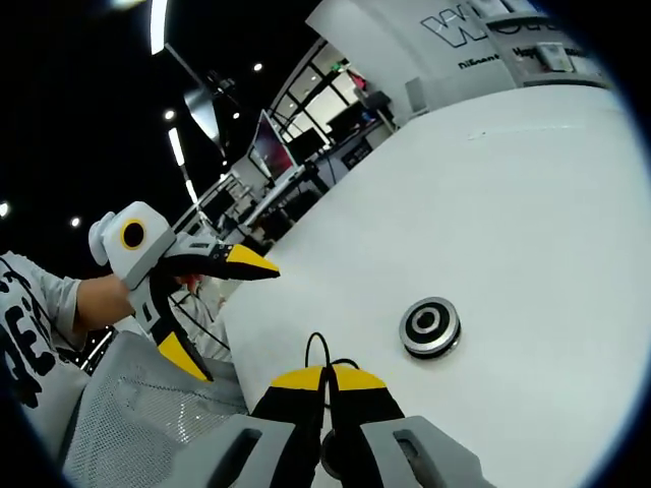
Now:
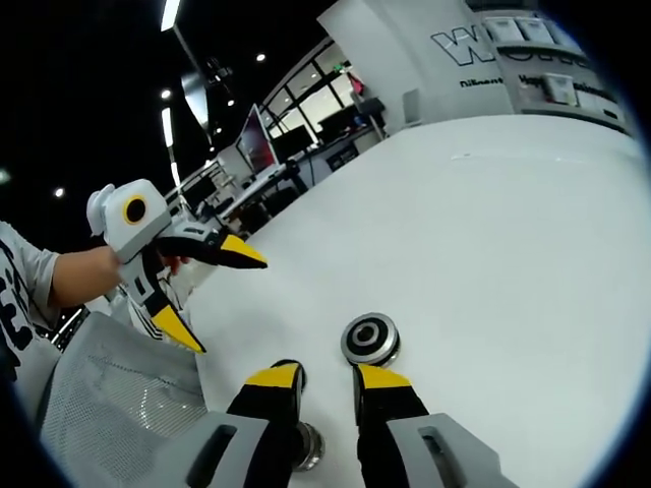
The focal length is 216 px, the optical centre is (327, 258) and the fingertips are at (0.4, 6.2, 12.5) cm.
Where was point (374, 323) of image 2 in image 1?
[435, 308]
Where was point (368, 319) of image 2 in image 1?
[428, 304]
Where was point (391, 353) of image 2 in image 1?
[453, 339]
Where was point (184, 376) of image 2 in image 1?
[223, 389]
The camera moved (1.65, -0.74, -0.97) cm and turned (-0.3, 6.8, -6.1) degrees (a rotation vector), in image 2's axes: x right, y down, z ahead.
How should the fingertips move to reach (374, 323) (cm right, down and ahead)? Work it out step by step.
Match in image 1: (435, 308)
Lens distortion: too large to triangulate
Depth ≈ 14.7 cm
Right of the camera ≈ 3.4 cm
Down from the camera ≈ 4.6 cm
Offset = (right, down, depth) − fingertips = (3.4, 4.6, 14.7) − (0.4, 6.2, 12.5) = (3.0, -1.6, 2.2) cm
Between the fingers? no
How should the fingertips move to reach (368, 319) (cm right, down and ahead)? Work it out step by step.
Match in image 1: (428, 304)
Lens distortion: too large to triangulate
Depth ≈ 15.3 cm
Right of the camera ≈ 3.0 cm
Down from the camera ≈ 4.5 cm
Offset = (right, down, depth) − fingertips = (3.0, 4.5, 15.3) − (0.4, 6.2, 12.5) = (2.6, -1.7, 2.8) cm
Between the fingers? no
